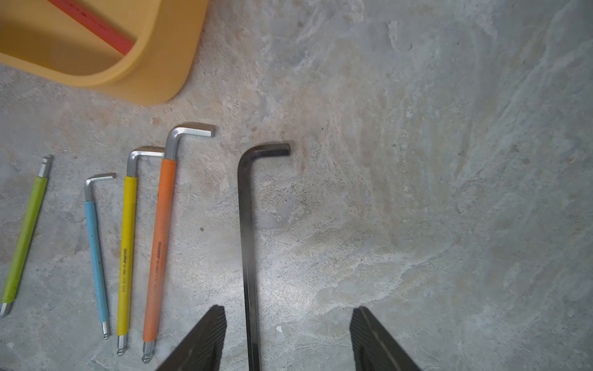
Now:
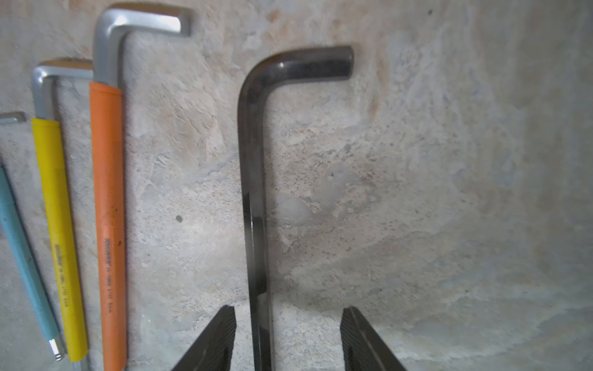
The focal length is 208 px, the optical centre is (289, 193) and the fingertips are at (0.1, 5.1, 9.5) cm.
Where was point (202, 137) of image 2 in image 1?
[218, 184]
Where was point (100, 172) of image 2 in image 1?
[161, 204]
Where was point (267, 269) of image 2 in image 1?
[253, 256]
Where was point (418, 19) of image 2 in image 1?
[317, 131]
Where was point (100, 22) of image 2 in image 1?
[171, 132]
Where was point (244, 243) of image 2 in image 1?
[240, 242]
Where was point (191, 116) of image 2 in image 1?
[212, 173]
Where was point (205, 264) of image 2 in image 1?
[216, 257]
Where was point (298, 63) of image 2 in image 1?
[265, 150]
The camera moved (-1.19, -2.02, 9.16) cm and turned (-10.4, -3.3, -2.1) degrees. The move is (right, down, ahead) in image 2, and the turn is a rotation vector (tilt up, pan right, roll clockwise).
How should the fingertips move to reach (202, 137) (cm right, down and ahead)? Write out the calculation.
Same point in image 1: (218, 184)
Lens distortion: small
Without the rotation = (218, 184) rotated by (10.4, 3.3, 2.1) degrees = (231, 144)
Shift in x = 231 − 202 = 29 px
Pixels from centre = 231 − 289 = -58 px
Depth = (focal length × move right − pixels from centre × move ahead) / shift = (208 × (-1.19) − (-58) × 9.16) / 29 = (-247.52 − (-531.28)) / 29 = 283.76 / 29 = 9.8 cm
Right of the camera ≈ -4.1 cm
Down from the camera ≈ -2.4 cm
Offset = (right, down, depth) − fingertips = (-4.1, -2.4, 9.8) − (0.1, 5.1, 9.5) = (-4.2, -7.5, 0.3) cm
Is that point where the fingertips would close? no
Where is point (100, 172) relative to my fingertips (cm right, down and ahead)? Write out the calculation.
Same point in image 1: (161, 204)
Lens distortion: small
Without the rotation = (161, 204) rotated by (10.4, 3.3, 2.1) degrees = (176, 162)
Shift in x = 176 − 100 = 76 px
Pixels from centre = 176 − 289 = -113 px
Depth = (focal length × move right − pixels from centre × move ahead) / shift = (208 × (-1.19) − (-113) × 9.16) / 76 = (-247.52 − (-1035.08)) / 76 = 787.56 / 76 = 10.4 cm
Right of the camera = (x − centre x) × depth / focal length = (100 − 289) × 10.4 / 208 = -9.5 cm
Down from the camera = (y − centre y) × depth / focal length = (172 − 193) × 10.4 / 208 = -1.1 cm
Offset = (right, down, depth) − fingertips = (-9.5, -1.1, 10.4) − (0.1, 5.1, 9.5) = (-9.6, -6.2, 0.9) cm
Is that point where the fingertips would close? no
